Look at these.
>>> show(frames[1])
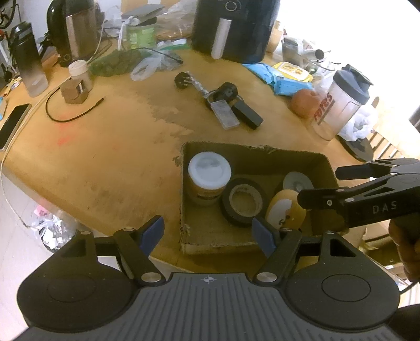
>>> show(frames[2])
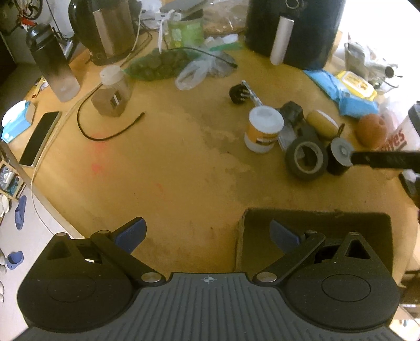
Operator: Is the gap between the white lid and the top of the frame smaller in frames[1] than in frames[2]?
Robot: no
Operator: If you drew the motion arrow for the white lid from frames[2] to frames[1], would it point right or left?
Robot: right
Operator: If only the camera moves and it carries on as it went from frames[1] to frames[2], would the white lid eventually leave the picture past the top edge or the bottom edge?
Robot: the top edge
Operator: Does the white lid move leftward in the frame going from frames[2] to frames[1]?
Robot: no
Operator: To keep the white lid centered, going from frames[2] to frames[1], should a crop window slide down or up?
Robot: down
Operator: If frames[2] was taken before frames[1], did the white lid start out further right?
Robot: no
